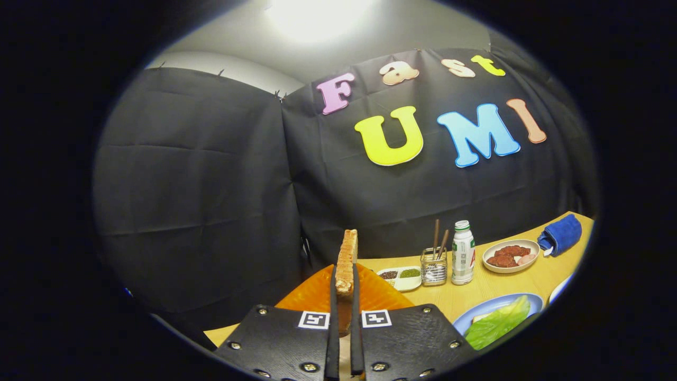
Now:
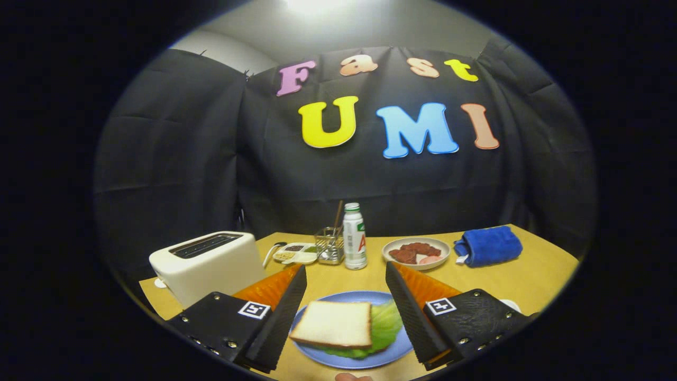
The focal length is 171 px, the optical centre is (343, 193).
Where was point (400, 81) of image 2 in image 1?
[446, 85]
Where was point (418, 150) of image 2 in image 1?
[487, 155]
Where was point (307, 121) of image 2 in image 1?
[368, 138]
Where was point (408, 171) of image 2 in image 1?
[481, 177]
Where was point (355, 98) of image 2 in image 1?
[412, 108]
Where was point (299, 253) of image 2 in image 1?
[398, 280]
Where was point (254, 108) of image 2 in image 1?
[301, 129]
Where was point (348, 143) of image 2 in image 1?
[418, 156]
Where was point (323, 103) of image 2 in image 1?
[380, 117]
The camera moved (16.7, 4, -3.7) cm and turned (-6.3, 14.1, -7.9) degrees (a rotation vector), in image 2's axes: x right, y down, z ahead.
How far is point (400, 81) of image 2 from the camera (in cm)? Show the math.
In image 1: (446, 85)
Lens distortion: too large to triangulate
Estimated depth ≈ 66.6 cm
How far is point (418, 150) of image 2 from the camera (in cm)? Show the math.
In image 1: (487, 155)
Lens distortion: too large to triangulate
Estimated depth ≈ 67.5 cm
